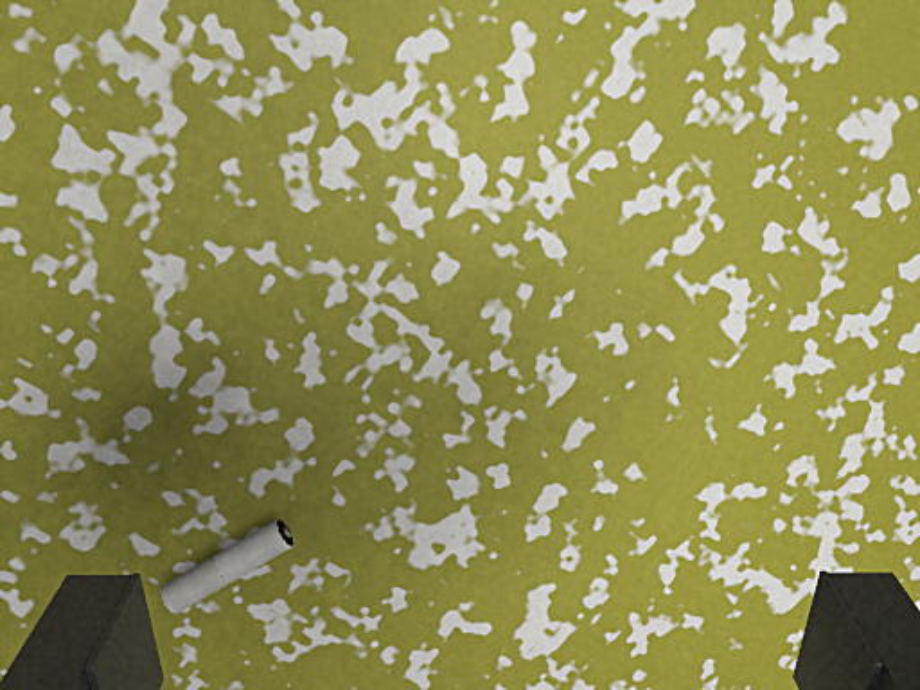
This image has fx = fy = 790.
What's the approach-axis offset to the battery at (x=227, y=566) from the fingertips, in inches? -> 4.0 in
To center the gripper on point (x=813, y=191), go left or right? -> Right
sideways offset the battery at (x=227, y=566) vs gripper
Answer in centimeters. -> Left 7.8 cm
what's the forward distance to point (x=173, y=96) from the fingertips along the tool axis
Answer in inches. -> 5.3 in
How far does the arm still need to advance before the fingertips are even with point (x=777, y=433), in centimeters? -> 14.8 cm
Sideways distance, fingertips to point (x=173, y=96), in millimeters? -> Left 83 mm
